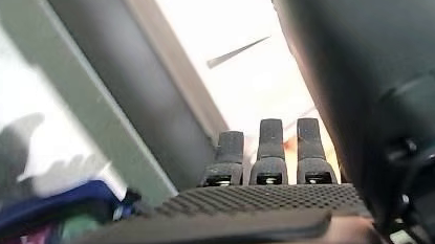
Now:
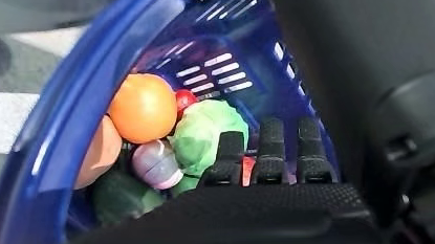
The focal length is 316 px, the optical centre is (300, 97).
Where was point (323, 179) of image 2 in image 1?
on the gripper
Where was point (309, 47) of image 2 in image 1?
on the gripper
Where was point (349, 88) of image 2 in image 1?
on the gripper
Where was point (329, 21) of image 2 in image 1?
on the gripper
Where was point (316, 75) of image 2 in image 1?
on the gripper
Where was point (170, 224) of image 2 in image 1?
on the gripper
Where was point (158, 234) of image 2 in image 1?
on the gripper
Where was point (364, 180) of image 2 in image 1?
on the gripper
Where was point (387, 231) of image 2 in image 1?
on the gripper
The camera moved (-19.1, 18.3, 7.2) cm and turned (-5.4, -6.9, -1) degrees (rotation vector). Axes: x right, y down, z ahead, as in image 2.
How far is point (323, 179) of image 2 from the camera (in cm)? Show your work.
In image 1: it moves with the camera, so can't triangulate
Depth by eye ≈ 11.0 cm
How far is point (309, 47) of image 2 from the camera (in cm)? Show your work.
In image 1: it moves with the camera, so can't triangulate
Depth by eye ≈ 6.9 cm
